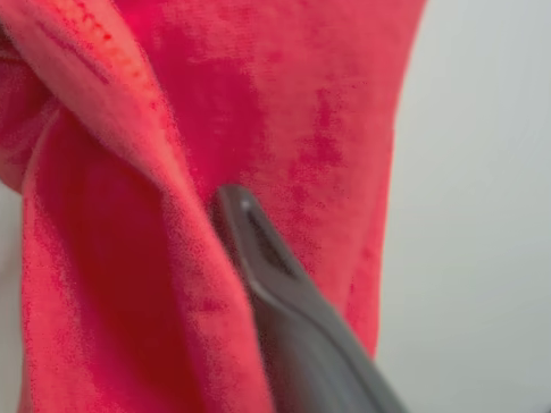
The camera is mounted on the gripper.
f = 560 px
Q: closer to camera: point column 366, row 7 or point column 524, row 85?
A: Point column 366, row 7.
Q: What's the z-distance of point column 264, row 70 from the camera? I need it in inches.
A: Roughly 3.5 in.
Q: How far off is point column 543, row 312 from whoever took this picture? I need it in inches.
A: Roughly 25.9 in.
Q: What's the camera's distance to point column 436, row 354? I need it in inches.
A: Roughly 27.8 in.
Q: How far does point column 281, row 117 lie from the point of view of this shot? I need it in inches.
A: Roughly 3.6 in.
